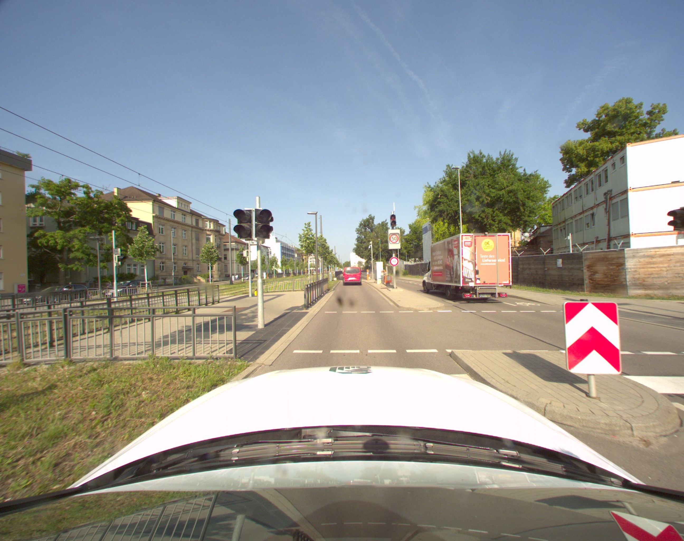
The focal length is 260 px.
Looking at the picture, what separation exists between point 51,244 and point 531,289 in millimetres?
48459

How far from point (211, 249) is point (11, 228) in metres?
19.3

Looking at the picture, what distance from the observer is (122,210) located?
35.3 m

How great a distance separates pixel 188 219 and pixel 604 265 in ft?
229

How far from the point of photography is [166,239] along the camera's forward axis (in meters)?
52.8

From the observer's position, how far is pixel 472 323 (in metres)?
6.97

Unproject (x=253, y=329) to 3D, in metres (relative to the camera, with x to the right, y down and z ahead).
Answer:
(-2.39, 1.53, 6.60)

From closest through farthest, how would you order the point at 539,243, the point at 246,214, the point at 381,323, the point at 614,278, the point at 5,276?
the point at 246,214 < the point at 381,323 < the point at 614,278 < the point at 5,276 < the point at 539,243

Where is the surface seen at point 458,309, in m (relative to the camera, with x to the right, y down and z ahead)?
(4.10, 1.47, 9.37)

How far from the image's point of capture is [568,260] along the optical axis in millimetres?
13578

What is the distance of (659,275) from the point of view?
1067 cm

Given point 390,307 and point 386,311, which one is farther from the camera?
point 390,307

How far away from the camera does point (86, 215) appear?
109ft

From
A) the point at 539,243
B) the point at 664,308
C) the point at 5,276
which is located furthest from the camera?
the point at 539,243

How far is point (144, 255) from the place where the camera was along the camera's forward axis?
71.2 ft

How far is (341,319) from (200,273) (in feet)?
221

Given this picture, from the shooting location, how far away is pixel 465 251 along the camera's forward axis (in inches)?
425

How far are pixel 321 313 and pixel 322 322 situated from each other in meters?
1.57

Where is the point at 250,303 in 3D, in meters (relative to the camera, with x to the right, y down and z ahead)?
(-4.63, 1.61, 12.24)

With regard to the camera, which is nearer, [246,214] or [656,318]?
[246,214]

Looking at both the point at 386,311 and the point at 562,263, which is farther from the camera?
the point at 562,263

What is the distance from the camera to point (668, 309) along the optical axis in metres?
8.21

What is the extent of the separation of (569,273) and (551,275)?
1211mm
